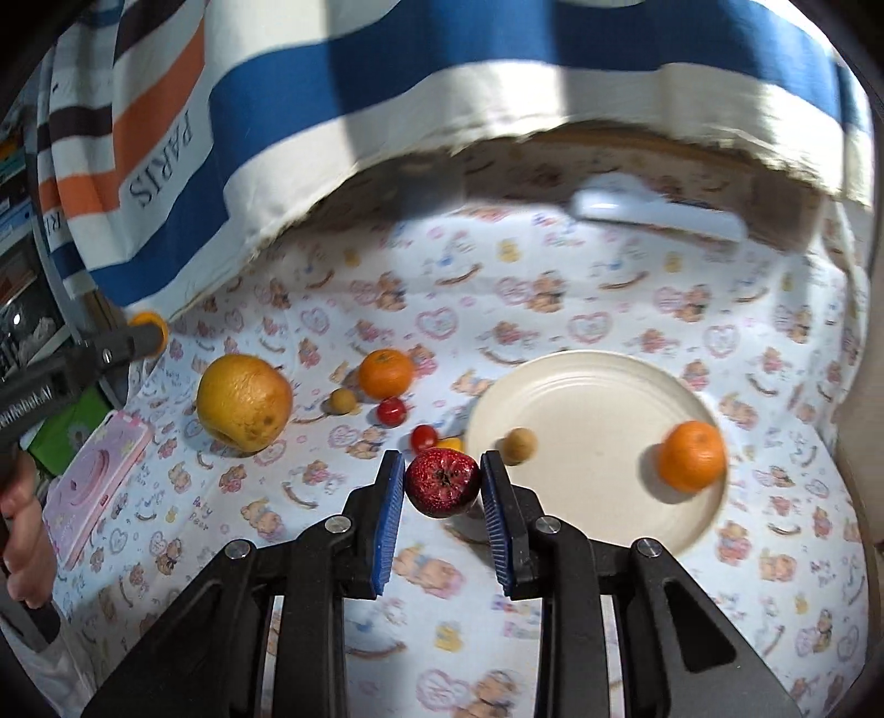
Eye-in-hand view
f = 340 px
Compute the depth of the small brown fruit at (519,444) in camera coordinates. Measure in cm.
22.4
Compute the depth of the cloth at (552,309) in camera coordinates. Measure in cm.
26.6
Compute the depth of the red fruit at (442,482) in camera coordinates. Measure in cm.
11.4
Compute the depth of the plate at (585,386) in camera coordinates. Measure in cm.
27.1
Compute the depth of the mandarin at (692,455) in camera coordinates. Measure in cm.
16.7
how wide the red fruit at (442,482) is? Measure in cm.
2.6
